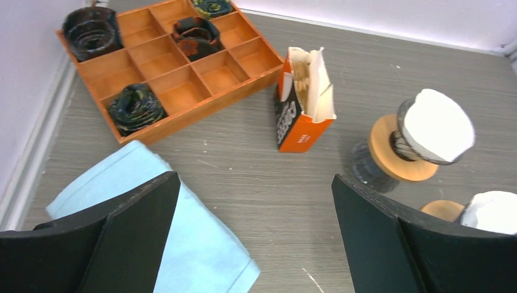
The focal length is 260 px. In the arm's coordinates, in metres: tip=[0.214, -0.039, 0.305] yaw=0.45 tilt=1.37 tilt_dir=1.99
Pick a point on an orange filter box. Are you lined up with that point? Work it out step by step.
Orange filter box: pixel (304, 129)
Spot straight below the gripper: (223, 243)
Gap right in the image ≈ 0.112 m
Gap up in the image ≈ 0.166 m
Image right, in the arm's axes = (cos(yaw), sin(yaw)) = (cos(0.45), sin(0.45)) = (0.900, 0.435)
Image up, in the arm's axes = (-sin(yaw), cos(yaw)) = (-0.435, 0.900)
Move = gap right * image right + gap up * image up = 0.112 * (0.900, 0.435) + 0.166 * (-0.435, 0.900) = (0.029, 0.198) m
Goal = tip + move = (0.214, -0.039) + (0.029, 0.198) = (0.243, 0.159) m
Distance to move = sqrt(0.029^2 + 0.198^2) = 0.200 m
Lined up (within 0.02 m)? 0.200 >= 0.02, so no
